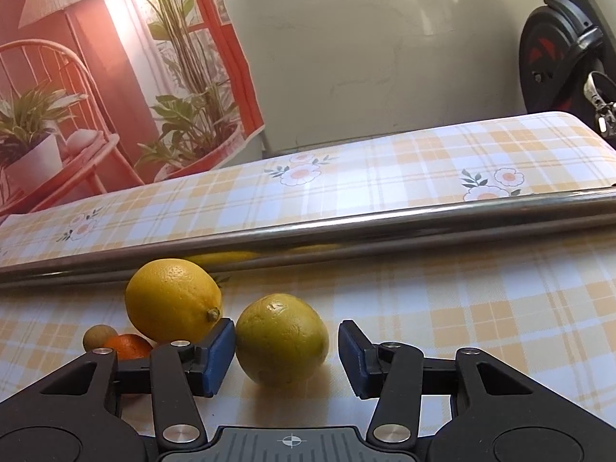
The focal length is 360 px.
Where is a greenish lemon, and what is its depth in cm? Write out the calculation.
Position in the image: (281, 339)
Opposite edges: (238, 360), (321, 319)
Size in pixels = √((321 − 238)² + (360 − 319)²) = 93 px
True size ≈ 3.8 cm
Depth = focal length × true size / size in pixels = 360 × 3.8 / 93 = 14.7 cm
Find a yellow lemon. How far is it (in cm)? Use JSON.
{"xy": [173, 299], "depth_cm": 18.9}
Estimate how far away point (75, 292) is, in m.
0.291
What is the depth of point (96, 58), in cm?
67.0
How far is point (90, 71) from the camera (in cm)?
67.0
